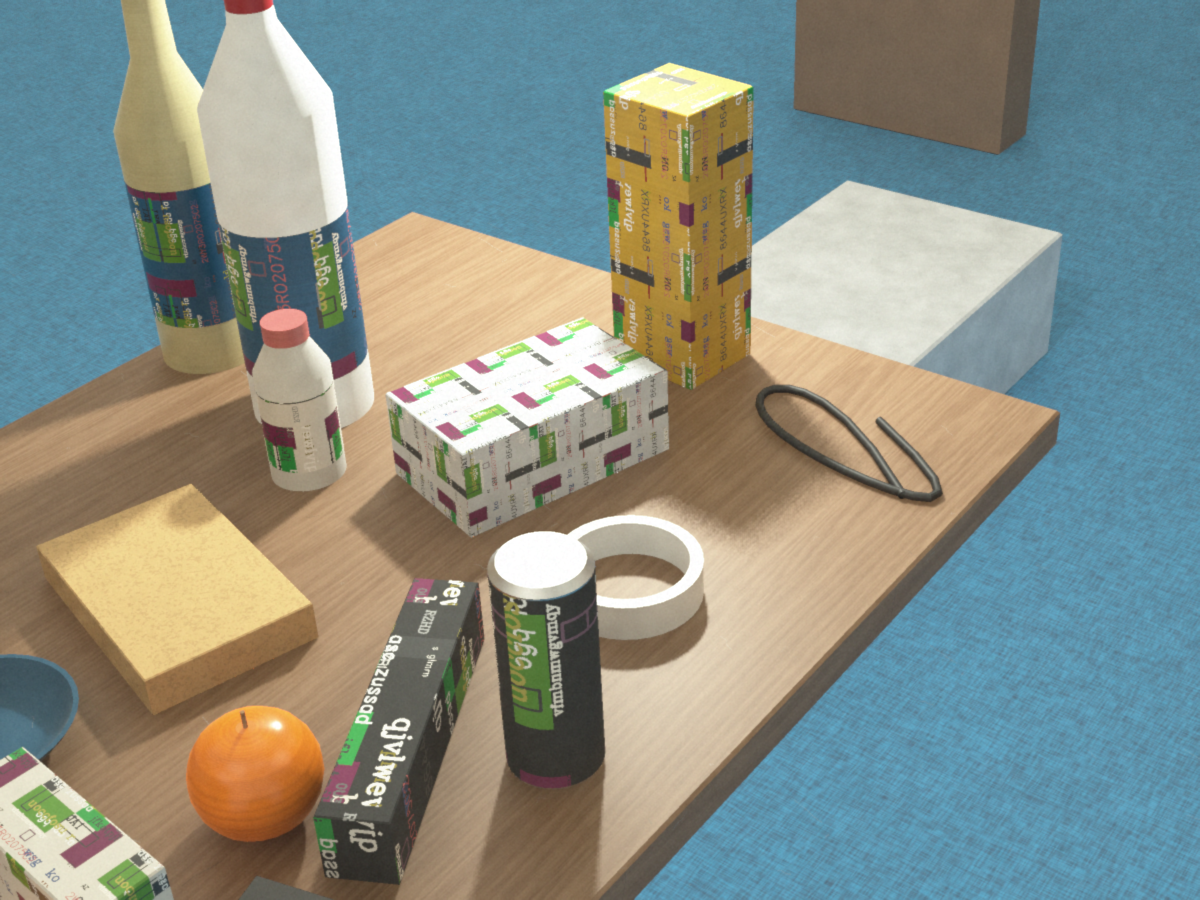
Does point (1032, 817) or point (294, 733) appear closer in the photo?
point (294, 733)

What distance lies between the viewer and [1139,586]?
207.9 centimetres

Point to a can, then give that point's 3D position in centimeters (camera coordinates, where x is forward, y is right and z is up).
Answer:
[548,658], at (78.0, -2.5, -10.2)

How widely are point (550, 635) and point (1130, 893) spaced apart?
1.12m

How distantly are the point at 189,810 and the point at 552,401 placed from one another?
0.35 metres

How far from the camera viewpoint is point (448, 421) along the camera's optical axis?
102.1cm

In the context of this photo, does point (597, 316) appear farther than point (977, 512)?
Yes

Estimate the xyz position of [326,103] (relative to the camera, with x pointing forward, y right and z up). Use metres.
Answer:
(1.036, -0.178, 0.225)

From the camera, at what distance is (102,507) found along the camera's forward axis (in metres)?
1.07

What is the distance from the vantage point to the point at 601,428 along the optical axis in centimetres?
105.2

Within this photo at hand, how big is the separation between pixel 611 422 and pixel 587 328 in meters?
0.09

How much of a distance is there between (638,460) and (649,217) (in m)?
0.17

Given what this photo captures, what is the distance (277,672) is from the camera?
92.2cm

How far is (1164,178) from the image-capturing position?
313.6 cm

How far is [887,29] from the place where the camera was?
10.775ft

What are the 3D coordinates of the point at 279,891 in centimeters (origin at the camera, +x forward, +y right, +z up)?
(72.3, -14.5, -20.0)

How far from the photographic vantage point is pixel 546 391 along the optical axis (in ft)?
3.44

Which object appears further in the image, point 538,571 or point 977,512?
point 977,512
